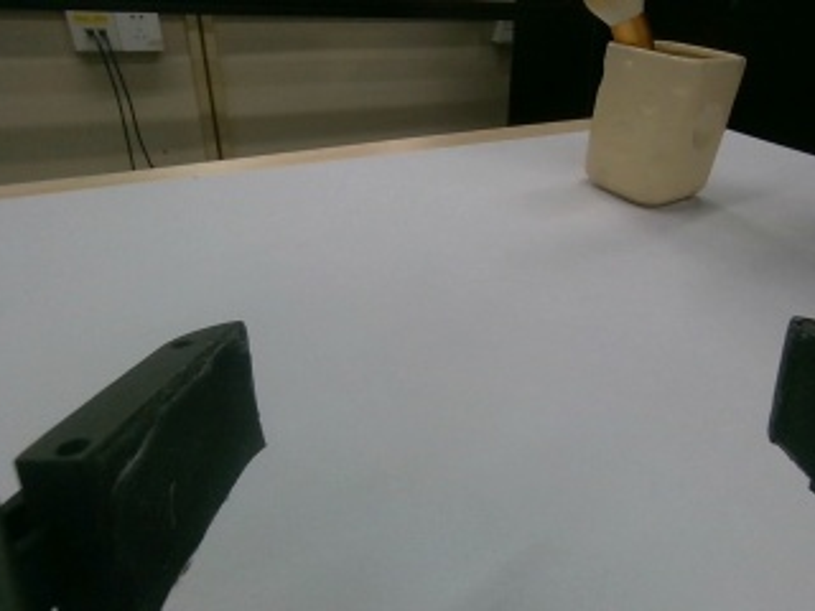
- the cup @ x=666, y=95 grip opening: 98 mm
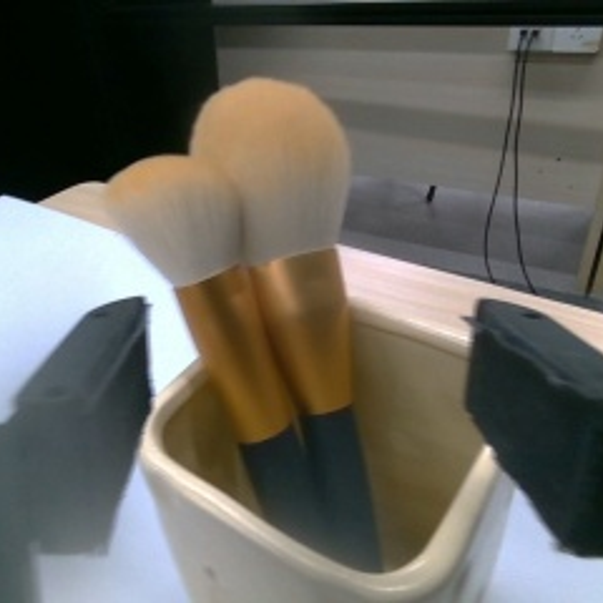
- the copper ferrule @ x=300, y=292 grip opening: 23 mm
